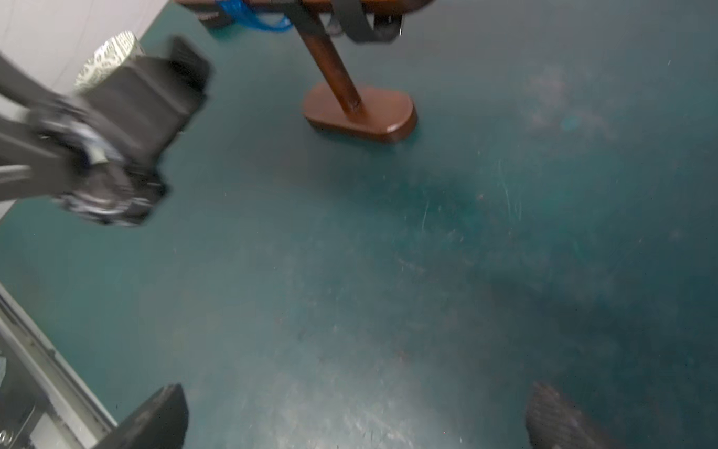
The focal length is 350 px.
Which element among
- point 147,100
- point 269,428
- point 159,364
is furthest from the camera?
point 159,364

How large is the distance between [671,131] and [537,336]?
0.15 metres

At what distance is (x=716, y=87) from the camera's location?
0.23 meters

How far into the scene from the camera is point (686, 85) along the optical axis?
239mm

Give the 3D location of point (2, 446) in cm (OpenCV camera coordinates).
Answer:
(-32.2, 18.6, 32.3)

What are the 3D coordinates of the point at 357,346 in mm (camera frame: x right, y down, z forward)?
(-1, 79, 251)

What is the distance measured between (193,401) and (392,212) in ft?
0.68

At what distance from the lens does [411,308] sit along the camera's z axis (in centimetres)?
24.8

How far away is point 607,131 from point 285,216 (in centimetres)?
25.7

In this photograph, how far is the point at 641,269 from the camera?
20.9cm

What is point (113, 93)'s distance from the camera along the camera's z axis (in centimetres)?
13.5

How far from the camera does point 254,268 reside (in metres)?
0.31

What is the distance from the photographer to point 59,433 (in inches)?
12.26

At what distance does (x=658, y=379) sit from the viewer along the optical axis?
188mm

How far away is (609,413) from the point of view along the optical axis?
0.19m

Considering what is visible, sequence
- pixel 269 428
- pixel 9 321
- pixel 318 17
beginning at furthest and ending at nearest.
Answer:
pixel 9 321 > pixel 269 428 > pixel 318 17

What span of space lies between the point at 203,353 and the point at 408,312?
0.572 ft

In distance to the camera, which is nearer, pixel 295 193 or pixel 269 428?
pixel 269 428

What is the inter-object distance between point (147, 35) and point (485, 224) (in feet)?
2.25

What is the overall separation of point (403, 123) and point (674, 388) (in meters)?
0.23

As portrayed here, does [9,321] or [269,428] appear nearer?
[269,428]

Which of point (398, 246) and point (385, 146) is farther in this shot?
point (385, 146)

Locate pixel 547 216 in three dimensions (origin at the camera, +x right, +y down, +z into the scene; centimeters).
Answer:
(12.6, -0.6, 23.9)
